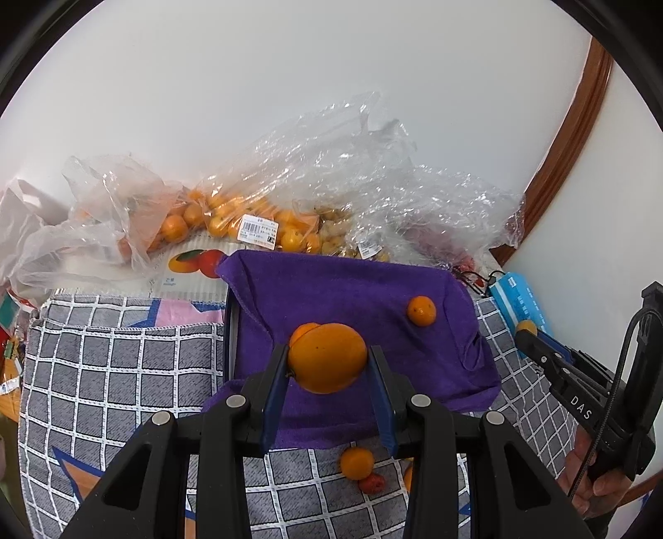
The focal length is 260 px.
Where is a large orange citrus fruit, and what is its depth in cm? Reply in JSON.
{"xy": [327, 358], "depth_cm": 10.4}
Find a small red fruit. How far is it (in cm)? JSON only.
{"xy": [373, 483], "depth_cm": 17.9}
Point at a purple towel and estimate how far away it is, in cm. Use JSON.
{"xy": [281, 290], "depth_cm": 30.4}
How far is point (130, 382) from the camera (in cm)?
18.4
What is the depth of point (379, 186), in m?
0.333
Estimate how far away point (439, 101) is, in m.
0.307
